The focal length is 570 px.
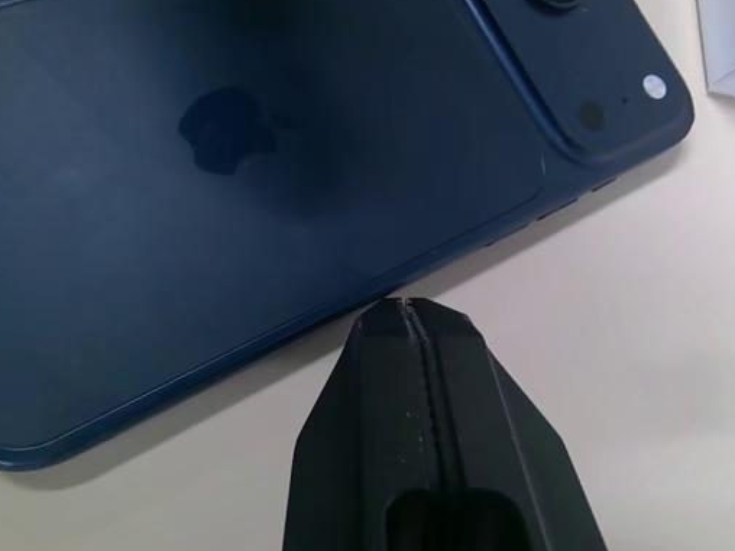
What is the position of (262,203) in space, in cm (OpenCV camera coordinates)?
(-1.9, -1.3, 10.1)

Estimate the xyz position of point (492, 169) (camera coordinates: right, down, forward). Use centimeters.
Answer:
(2.5, -2.1, 11.5)

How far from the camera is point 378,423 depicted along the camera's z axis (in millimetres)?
63

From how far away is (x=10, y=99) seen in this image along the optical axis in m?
0.10

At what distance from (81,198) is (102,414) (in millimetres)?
36

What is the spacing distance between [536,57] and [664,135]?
1.36 inches

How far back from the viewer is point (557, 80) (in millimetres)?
124

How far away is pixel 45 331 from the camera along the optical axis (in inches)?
3.47

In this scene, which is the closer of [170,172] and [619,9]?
[170,172]

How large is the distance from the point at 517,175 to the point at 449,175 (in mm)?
15

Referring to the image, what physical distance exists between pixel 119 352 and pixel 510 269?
82mm

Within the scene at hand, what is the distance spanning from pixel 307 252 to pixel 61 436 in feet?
0.16

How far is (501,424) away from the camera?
63 millimetres

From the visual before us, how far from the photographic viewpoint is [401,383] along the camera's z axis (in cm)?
6.9

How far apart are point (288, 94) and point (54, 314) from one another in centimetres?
5.6

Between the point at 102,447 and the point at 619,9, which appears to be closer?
the point at 102,447

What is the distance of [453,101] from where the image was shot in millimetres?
117

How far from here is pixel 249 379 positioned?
3.89 inches

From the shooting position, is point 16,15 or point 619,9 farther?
point 619,9

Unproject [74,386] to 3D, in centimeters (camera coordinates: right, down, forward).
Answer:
(-4.6, 1.7, 8.7)

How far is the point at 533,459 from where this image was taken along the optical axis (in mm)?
63
